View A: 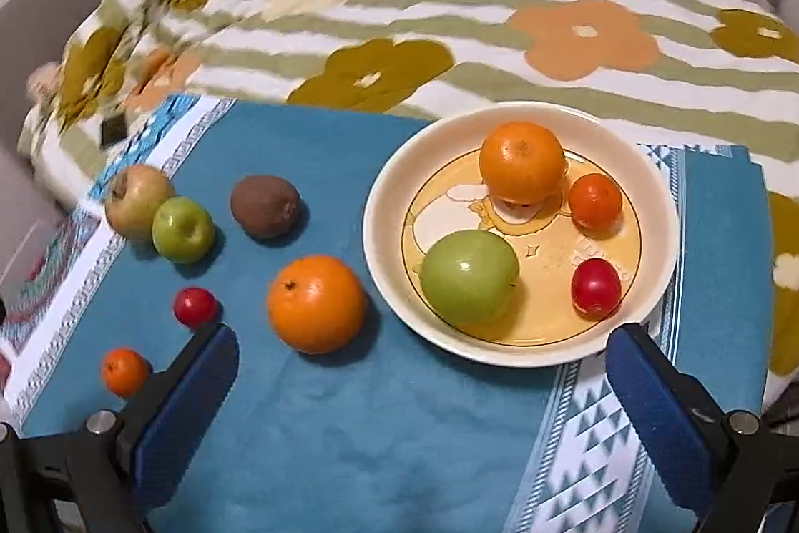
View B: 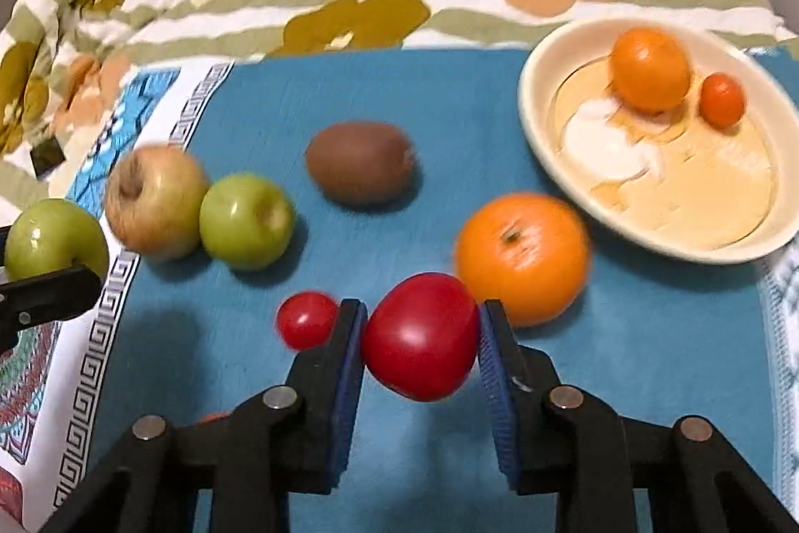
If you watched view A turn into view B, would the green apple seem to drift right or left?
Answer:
Left
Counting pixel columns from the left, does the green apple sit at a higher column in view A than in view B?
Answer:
Yes
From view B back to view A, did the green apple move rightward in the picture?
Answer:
Yes
